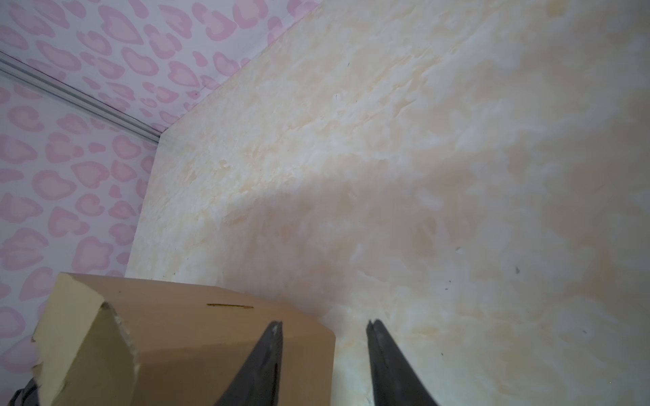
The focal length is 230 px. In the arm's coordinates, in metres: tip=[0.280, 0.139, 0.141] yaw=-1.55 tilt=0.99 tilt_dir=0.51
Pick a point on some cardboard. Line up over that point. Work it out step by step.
Cardboard: pixel (138, 341)
Where the gripper would land: (411, 314)
Gap right in the picture ≈ -0.065 m
Gap up in the picture ≈ -0.003 m
Picture right, in the arm's axes = (cos(yaw), sin(yaw)) = (cos(-1.55), sin(-1.55)) = (0.021, -1.000)
Picture up, in the arm's axes = (-sin(yaw), cos(yaw)) = (1.000, 0.021)
Move = gap right × picture right + gap up × picture up = -0.065 × (0.021, -1.000) + (-0.003) × (1.000, 0.021) = (-0.004, 0.065) m
New position = tip + move = (0.280, 0.139) + (-0.004, 0.065) = (0.276, 0.204) m
Length of the move = √((-0.004)² + 0.065²) = 0.065 m
Lined up before moving (within 0.02 m)? 0.065 ≥ 0.02, so no
